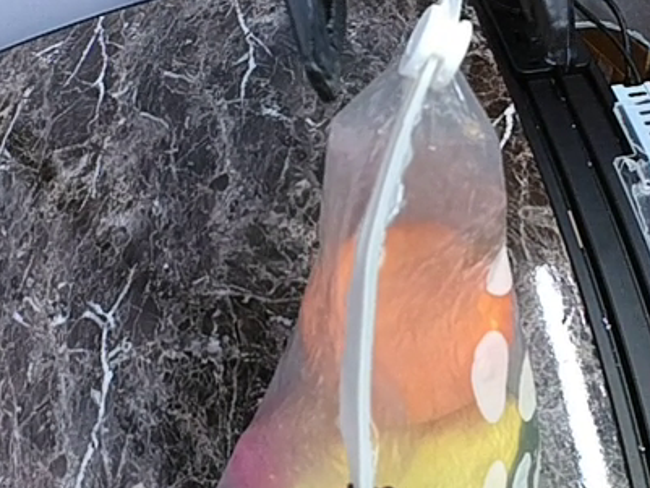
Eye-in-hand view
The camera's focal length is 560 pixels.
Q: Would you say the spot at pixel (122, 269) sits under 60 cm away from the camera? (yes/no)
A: Yes
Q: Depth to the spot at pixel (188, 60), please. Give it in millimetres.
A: 515 mm
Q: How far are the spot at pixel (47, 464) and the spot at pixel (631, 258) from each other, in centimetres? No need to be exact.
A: 43 cm
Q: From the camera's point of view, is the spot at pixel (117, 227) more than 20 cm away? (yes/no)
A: Yes
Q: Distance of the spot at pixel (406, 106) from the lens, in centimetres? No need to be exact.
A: 10 cm
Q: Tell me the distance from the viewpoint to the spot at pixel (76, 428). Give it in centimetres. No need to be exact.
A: 35 cm
